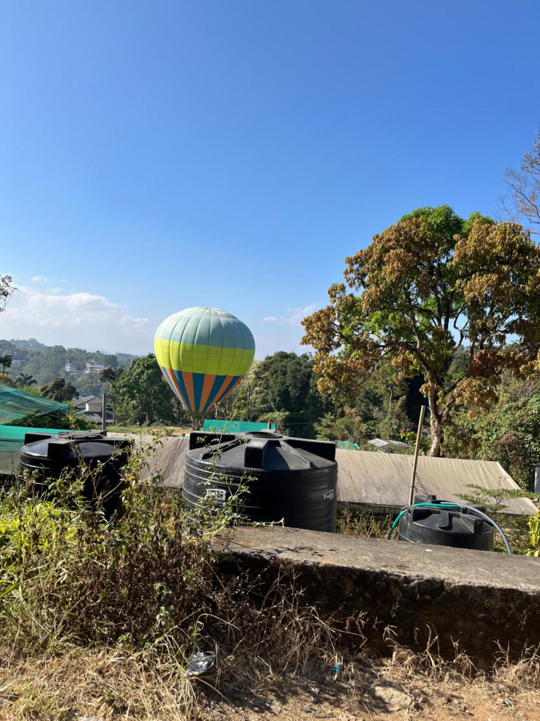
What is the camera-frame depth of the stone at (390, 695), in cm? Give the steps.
Edge pixels: (374, 684), (407, 708)
True size across the line of sight ≈ 18.5 cm
Apparent size = √((407 − 374)² + (708 − 684)²) = 41 px
Focal length ≈ 450 px
Depth = focal length × true size / apparent size = 450 × 18.5 / 41 = 203.0 cm
